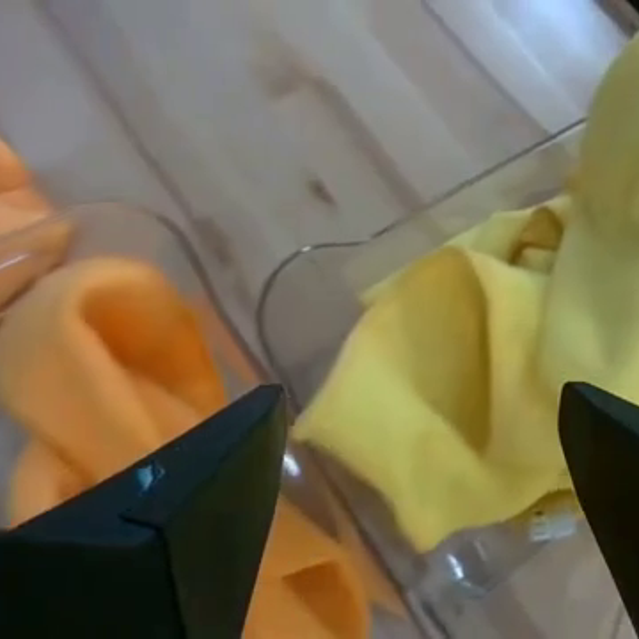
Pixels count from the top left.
how much do we shift the wrist sideways to center the fingers on the binned yellow towel located at [618, 286]
A rough figure will do. Answer: right by 3 inches
How far forward of the tool tip is the binned yellow towel located at [618, 286], along the tool axis? A rough figure will do. Answer: roughly 4 inches
